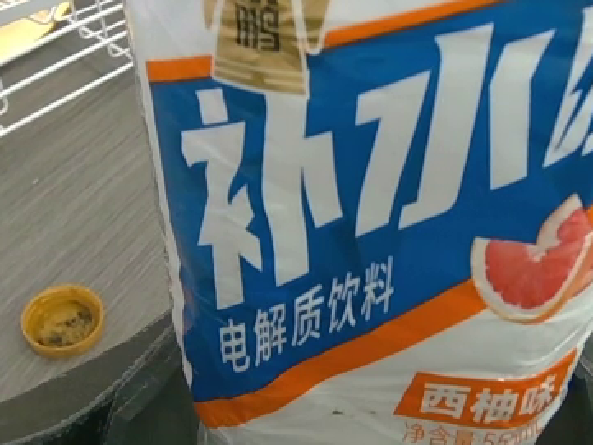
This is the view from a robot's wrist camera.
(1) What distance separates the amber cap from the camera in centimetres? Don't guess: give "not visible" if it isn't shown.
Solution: 37.1
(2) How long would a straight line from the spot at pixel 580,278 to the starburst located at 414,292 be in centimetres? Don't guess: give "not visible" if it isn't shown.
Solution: not visible
